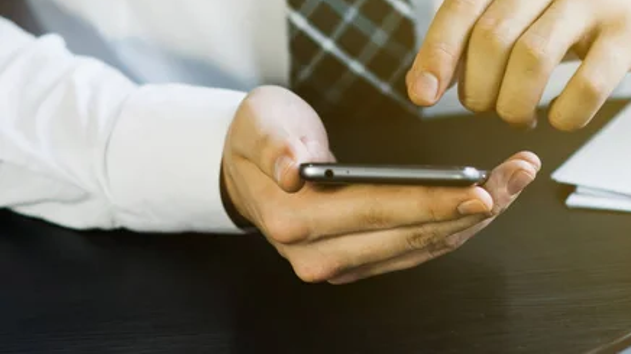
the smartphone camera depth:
692 mm.
